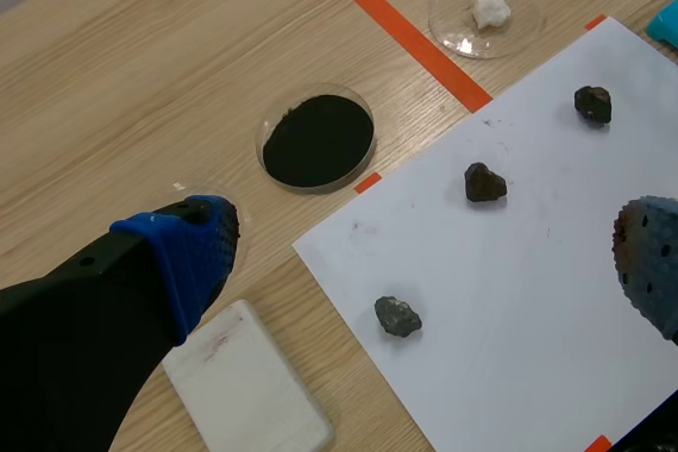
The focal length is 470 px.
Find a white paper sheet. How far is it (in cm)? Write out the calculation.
Location: (532, 361)
Endpoints: (475, 114), (672, 391)
Span in pixels = √((672 − 475)² + (391 − 114)²) = 340 px
Physical span ≈ 21.3 cm
Depth = focal length × physical span ÷ span in pixels = 470 × 21.3 ÷ 340 = 29.4 cm
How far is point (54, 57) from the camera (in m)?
0.421
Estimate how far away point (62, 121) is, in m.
0.390
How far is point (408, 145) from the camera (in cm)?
33.9
